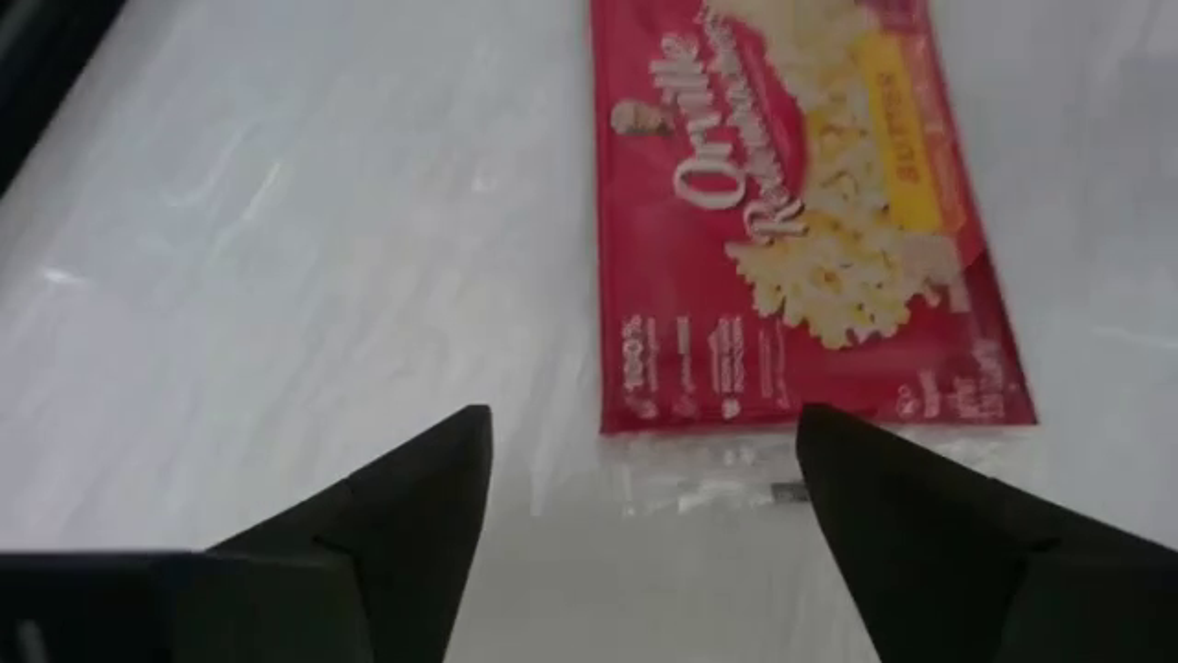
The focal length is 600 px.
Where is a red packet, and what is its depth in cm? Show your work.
Position in the image: (799, 286)
Opposite edges: (600, 216), (973, 208)
Apparent span = √((973 − 600)² + (216 − 208)²) = 373 px
Physical span ≈ 9.5 cm
Depth = focal length × physical span / apparent span = 600 × 9.5 / 373 = 15.3 cm
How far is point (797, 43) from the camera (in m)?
0.167
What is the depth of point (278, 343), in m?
0.145
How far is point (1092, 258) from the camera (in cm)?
15.3
